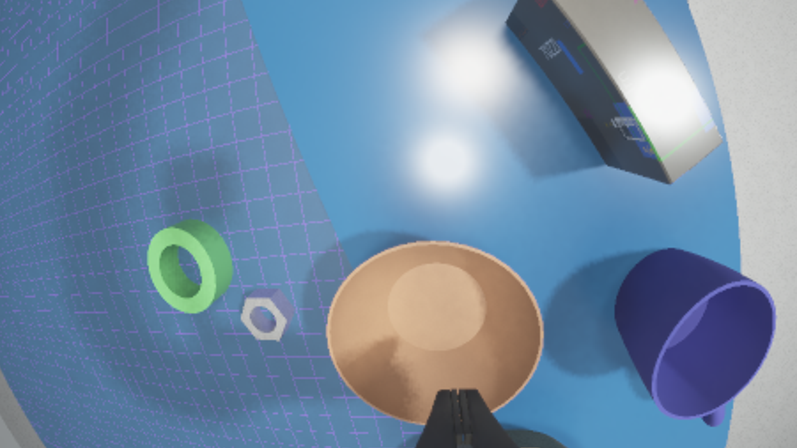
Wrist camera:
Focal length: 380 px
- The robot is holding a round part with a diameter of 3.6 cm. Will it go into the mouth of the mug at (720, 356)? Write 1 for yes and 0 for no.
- 1
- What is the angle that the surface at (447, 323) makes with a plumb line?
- 90°
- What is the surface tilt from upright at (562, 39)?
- 0°
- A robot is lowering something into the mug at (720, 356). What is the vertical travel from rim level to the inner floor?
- 5.4 cm
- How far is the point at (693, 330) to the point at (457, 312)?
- 14.5 cm
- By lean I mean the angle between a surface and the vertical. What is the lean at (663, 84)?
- 90°
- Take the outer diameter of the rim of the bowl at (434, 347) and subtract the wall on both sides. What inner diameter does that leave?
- 9.2 cm
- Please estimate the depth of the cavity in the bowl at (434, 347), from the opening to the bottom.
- 3.5 cm
